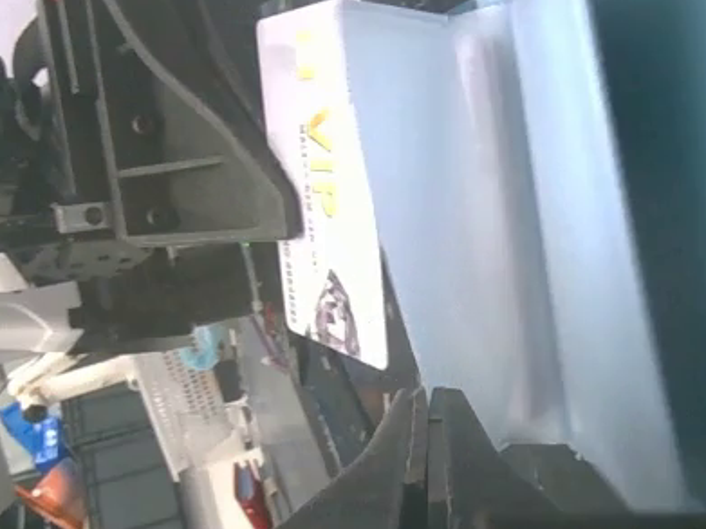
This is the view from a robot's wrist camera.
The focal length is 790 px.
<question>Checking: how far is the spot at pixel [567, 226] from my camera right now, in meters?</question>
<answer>0.128 m</answer>
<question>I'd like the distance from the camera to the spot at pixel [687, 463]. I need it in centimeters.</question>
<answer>13.2 cm</answer>
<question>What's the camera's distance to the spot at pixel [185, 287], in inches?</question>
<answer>23.0 in</answer>
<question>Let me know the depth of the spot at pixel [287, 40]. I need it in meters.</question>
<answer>0.199 m</answer>
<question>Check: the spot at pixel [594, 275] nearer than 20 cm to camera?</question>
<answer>yes</answer>
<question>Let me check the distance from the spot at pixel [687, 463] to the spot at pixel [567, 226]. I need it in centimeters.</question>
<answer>4.8 cm</answer>
